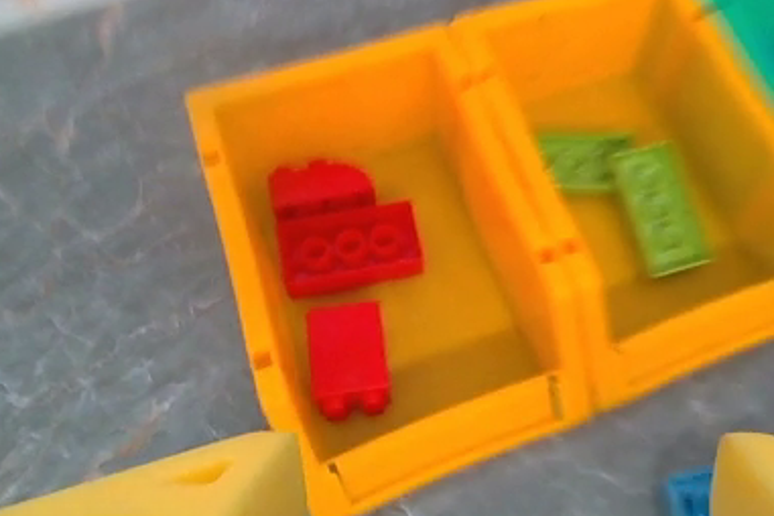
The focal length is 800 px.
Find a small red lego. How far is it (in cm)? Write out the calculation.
Pixel: (346, 334)
Edge pixels: (340, 305), (353, 407)
Size in the image = sqrt((353 - 340)**2 + (407 - 305)**2) = 103 px
True size ~ 4.3 cm
Depth = focal length * true size / size in the image = 800 * 4.3 / 103 = 33.4 cm
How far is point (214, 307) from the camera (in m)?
0.374
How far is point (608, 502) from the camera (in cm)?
34.5
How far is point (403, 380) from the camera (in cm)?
36.1
